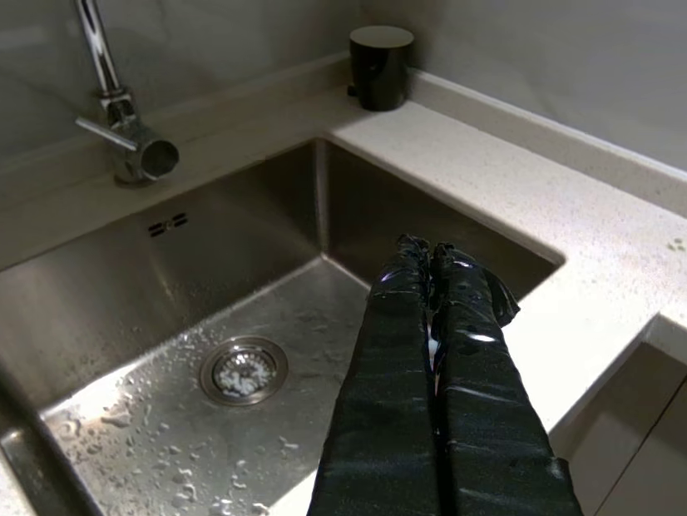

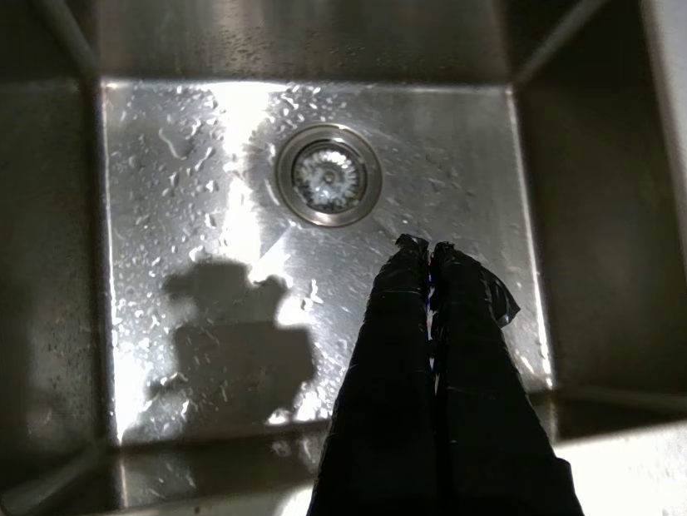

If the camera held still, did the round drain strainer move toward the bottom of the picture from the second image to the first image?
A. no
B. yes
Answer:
B
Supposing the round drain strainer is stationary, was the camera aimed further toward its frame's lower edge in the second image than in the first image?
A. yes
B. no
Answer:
A
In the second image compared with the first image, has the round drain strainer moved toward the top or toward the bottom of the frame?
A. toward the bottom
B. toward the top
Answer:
B
